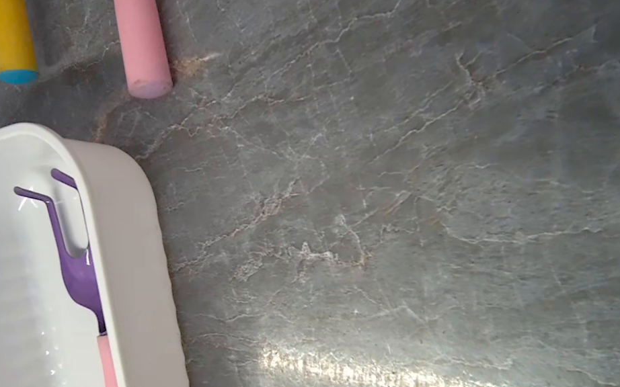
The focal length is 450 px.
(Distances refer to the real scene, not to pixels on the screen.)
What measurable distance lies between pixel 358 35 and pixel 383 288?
117 millimetres

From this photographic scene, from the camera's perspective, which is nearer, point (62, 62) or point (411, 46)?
point (411, 46)

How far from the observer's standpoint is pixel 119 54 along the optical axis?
0.289m

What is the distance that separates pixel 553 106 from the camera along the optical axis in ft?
0.669

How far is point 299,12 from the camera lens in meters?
0.243

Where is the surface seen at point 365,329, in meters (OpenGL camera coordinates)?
(0.029, -0.068, -0.237)

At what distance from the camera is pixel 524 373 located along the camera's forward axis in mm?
211

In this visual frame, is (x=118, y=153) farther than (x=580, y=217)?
Yes

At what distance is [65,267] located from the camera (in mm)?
303

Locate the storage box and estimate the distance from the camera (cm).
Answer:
(9, 306), 30.7 cm

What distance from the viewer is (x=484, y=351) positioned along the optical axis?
21.7cm

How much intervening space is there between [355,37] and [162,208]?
148 millimetres

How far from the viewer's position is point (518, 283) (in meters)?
0.211

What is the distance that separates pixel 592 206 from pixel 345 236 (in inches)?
4.20

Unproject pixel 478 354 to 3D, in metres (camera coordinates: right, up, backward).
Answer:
(0.080, -0.073, -0.218)

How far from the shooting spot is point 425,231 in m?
0.225

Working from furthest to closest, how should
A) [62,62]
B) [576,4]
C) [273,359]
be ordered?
[62,62]
[273,359]
[576,4]

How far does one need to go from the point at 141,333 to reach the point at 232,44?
0.521 feet
